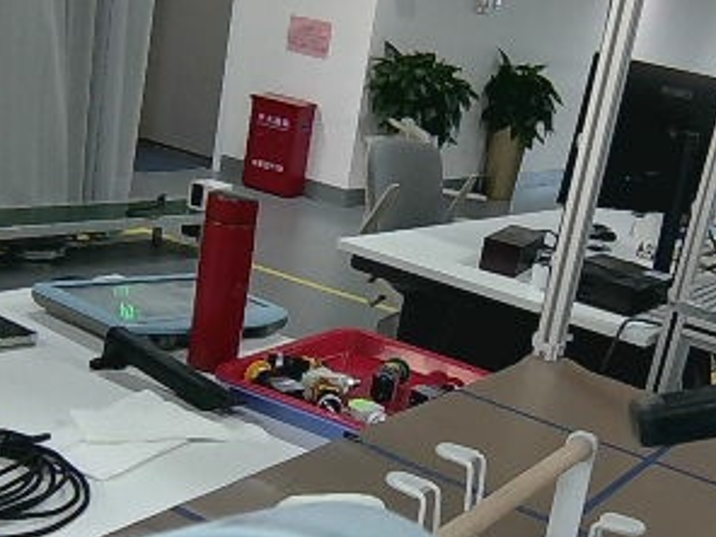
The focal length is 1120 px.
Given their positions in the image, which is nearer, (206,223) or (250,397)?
(250,397)

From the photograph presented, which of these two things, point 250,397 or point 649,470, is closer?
point 649,470

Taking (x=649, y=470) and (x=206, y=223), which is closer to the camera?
(x=649, y=470)

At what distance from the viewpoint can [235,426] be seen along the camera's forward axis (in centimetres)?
125.3

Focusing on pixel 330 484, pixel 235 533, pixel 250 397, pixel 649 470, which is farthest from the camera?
pixel 250 397

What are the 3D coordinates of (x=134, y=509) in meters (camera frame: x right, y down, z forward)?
(-0.205, 0.221, 1.034)

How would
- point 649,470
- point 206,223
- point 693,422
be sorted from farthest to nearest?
point 206,223
point 649,470
point 693,422

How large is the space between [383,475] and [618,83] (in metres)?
0.611

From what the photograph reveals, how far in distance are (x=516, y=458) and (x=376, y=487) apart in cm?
18.7

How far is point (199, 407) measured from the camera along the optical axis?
1.288 m

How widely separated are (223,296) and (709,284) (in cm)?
111.4

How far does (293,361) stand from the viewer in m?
1.385

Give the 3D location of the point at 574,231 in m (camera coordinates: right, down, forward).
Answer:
(0.269, -0.047, 1.390)

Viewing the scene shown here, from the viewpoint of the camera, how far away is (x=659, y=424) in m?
0.203

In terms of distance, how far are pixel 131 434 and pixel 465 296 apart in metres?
1.110

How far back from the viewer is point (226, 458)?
1.173 meters

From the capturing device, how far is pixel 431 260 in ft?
7.474

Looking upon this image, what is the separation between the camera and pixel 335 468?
3.299 feet

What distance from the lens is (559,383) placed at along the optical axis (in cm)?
136.1

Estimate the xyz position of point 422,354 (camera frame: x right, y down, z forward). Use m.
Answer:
(0.088, 0.117, 1.529)

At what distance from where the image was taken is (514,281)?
215.9 cm

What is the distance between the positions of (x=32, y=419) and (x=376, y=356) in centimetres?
49.6

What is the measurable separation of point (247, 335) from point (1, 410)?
38.3 centimetres
